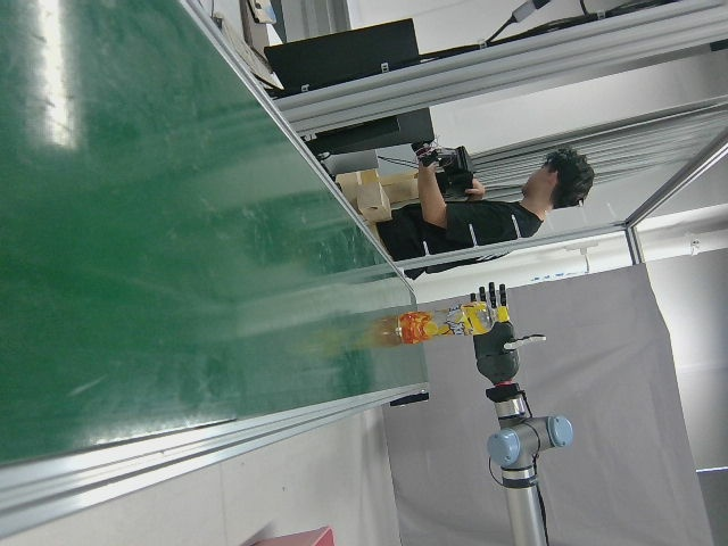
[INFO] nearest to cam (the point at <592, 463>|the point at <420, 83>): point at <420, 83>
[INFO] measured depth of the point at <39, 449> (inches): 6.3
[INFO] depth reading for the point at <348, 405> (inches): 21.9
